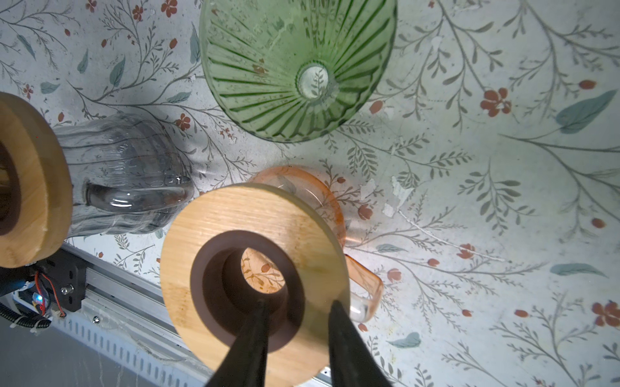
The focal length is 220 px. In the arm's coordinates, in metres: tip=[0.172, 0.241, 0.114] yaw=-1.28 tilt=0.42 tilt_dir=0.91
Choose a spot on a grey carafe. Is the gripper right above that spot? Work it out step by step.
Grey carafe: pixel (124, 174)
Spot straight below the gripper: (299, 304)
Gap right in the picture ≈ -0.147 m
Gap up in the picture ≈ 0.051 m
Picture right, in the arm's axes = (cos(yaw), sin(yaw)) = (cos(-1.28), sin(-1.28)) = (0.287, -0.958)
Picture up, in the arm's axes = (-sin(yaw), cos(yaw)) = (0.958, 0.287)
Move = gap right × picture right + gap up × picture up = -0.147 × (0.287, -0.958) + 0.051 × (0.958, 0.287) = (0.007, 0.155) m
New position = tip + move = (0.172, 0.241) + (0.007, 0.155) = (0.179, 0.396) m
Length of the move = √(0.007² + 0.155²) = 0.155 m
Lined up (within 0.02 m)? 0.155 ≥ 0.02, so no
